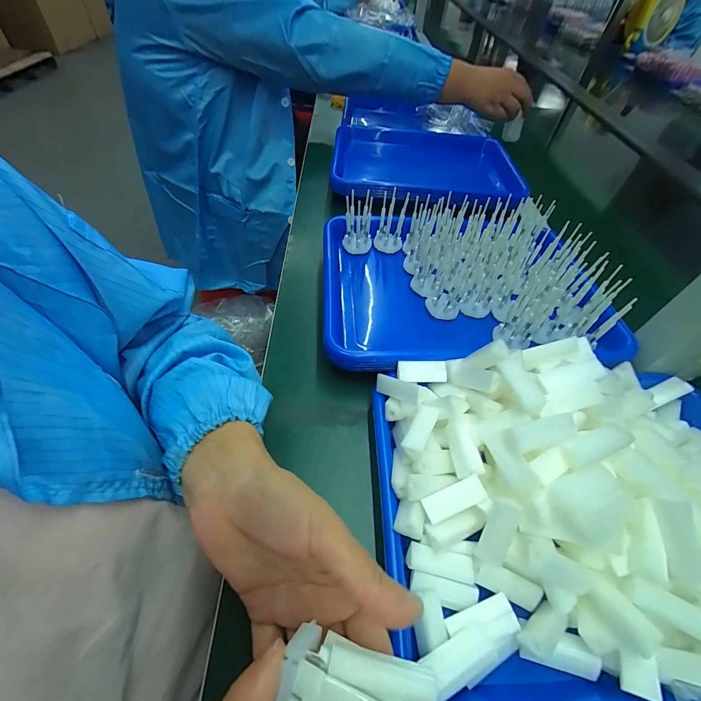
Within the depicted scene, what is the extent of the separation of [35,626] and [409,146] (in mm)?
811

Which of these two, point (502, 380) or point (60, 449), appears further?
point (502, 380)

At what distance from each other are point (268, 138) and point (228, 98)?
0.374ft

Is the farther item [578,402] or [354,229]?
[354,229]

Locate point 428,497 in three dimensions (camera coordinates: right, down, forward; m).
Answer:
(0.057, 0.109, 0.248)

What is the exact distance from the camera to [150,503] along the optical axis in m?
0.203

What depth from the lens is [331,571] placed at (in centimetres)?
15.6

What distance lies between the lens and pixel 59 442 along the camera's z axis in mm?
159

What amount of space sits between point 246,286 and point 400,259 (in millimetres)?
804

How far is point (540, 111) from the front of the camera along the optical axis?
6.346 ft

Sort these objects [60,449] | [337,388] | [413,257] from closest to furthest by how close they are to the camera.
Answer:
[60,449], [337,388], [413,257]

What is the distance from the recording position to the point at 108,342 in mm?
239

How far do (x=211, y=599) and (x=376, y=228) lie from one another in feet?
1.482

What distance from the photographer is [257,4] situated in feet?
2.117

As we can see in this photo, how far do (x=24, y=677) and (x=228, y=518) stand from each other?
9.6 cm

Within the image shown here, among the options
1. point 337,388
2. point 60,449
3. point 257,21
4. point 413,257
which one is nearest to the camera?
point 60,449

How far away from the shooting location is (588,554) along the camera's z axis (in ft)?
0.745

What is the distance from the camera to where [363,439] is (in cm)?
32.1

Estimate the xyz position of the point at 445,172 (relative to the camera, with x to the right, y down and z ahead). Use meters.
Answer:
(0.192, -0.360, 0.680)

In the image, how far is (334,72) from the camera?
0.673 meters

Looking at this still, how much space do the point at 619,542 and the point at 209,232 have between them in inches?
43.02

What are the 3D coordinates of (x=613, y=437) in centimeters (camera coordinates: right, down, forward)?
(18.3, 6.0, 23.4)

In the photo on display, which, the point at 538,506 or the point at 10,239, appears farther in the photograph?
the point at 538,506
